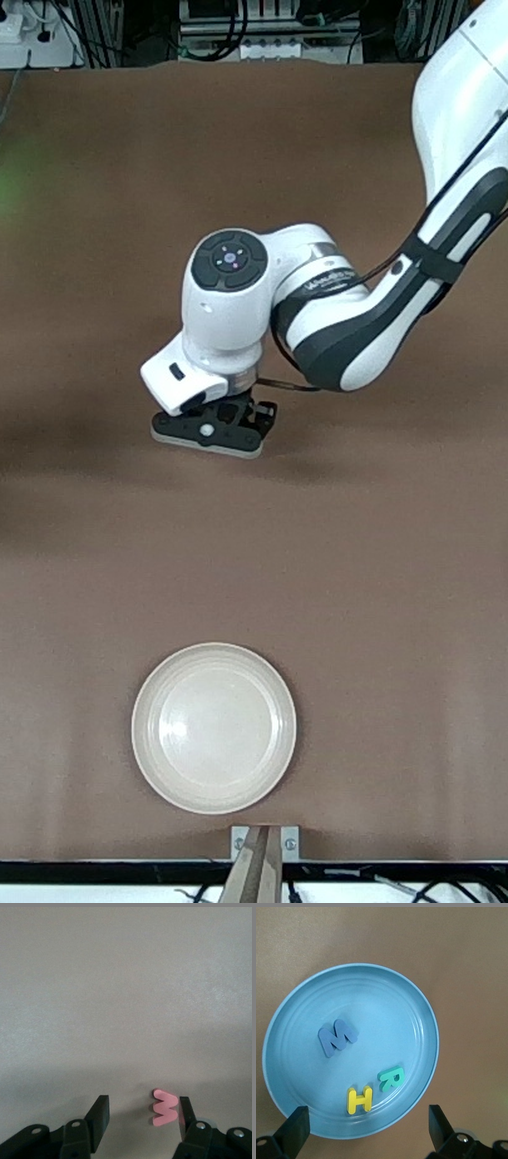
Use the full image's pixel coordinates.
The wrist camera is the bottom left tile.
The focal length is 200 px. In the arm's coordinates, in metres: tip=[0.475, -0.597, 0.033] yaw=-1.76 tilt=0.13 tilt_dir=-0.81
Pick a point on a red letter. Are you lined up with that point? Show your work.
Red letter: at (165, 1107)
Going straight down, the gripper lands at: (143, 1097)
Offset right in the picture ≈ 0.021 m
Offset up in the picture ≈ -0.009 m
Picture right, in the arm's axes = (cos(yaw), sin(yaw)) = (cos(-1.76), sin(-1.76)) = (-0.188, -0.982)
Picture up, in the arm's axes = (-sin(yaw), cos(yaw)) = (0.982, -0.188)
Move = offset right · picture right + offset up · picture up = 0.021 · (-0.188, -0.982) + (-0.009) · (0.982, -0.188) = (-0.013, -0.019) m
Goal = tip + move = (0.475, -0.597) + (-0.013, -0.019) = (0.462, -0.616) m
Distance to move = √((-0.013)² + (-0.019)²) = 0.023 m
Lined up (within 0.02 m)? 0.023 ≥ 0.02, so no
